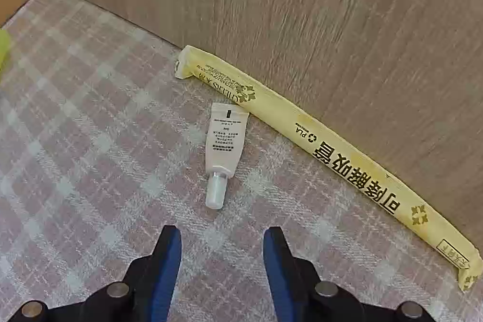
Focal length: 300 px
Could you tell me whether the small white tube would fit into a gap 3.7 centimeters wide? Write 1 for yes and 0 for no. -> 1
Give me the range from the camera to the small white tube. -> ~17.1 centimeters
